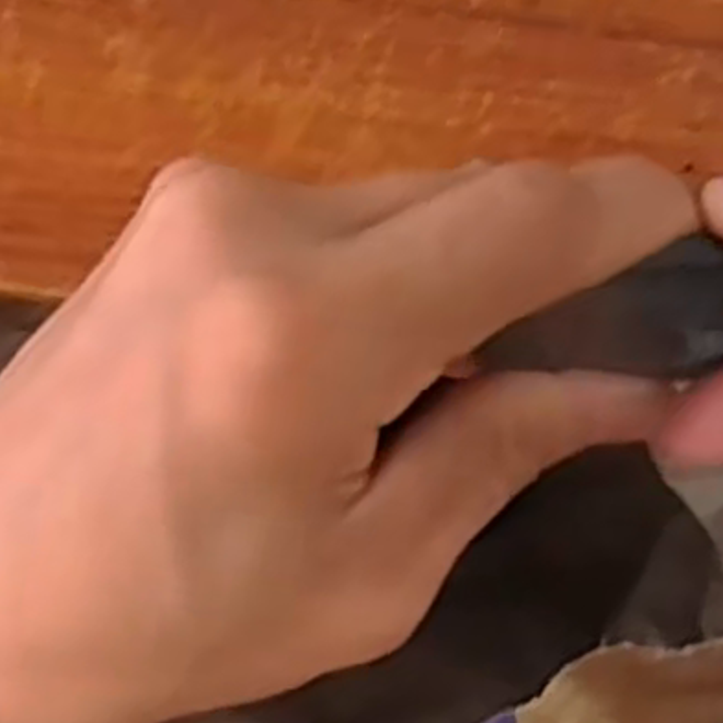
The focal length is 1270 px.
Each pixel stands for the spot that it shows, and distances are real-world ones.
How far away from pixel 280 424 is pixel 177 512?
0.055 ft

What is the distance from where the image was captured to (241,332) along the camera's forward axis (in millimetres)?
143

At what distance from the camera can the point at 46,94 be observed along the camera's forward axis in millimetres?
251

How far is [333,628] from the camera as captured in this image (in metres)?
0.166

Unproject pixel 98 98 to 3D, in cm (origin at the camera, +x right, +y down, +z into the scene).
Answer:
(-5.1, -5.0, 25.0)

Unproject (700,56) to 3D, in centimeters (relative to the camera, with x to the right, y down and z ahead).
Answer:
(6.6, -5.9, 25.4)

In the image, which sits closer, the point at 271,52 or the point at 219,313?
the point at 219,313

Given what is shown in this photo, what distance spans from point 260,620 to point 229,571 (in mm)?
10

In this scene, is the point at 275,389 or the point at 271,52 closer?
the point at 275,389

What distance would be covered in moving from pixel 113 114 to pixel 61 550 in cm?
11.8

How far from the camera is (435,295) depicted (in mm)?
152

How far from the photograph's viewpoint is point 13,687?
16.2 centimetres

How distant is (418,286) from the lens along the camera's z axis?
5.94 inches

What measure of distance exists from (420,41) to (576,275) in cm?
10.2

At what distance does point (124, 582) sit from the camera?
15.3cm

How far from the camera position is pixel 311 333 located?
0.145m

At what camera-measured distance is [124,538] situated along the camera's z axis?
0.152m

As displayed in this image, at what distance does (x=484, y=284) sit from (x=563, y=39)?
11.3cm

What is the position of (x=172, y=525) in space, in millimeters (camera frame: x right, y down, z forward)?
(-23, 20, 150)
